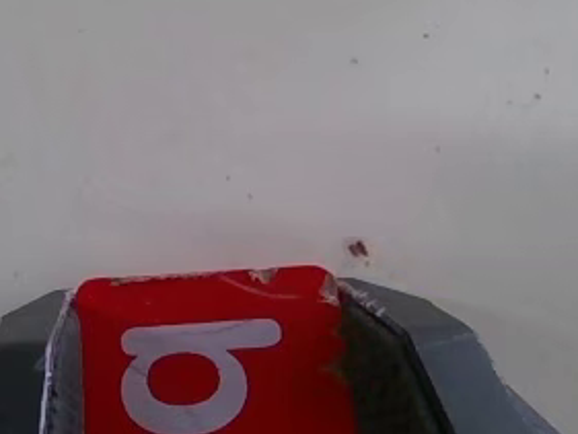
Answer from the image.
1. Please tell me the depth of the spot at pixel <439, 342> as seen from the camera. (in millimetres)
80 millimetres
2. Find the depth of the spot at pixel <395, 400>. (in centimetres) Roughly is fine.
8 centimetres
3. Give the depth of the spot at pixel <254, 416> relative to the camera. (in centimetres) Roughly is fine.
9 centimetres
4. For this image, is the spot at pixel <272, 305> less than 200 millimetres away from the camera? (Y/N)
Y
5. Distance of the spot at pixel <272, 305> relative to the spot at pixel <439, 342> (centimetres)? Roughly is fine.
2 centimetres
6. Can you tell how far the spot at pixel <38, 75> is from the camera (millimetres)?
114 millimetres
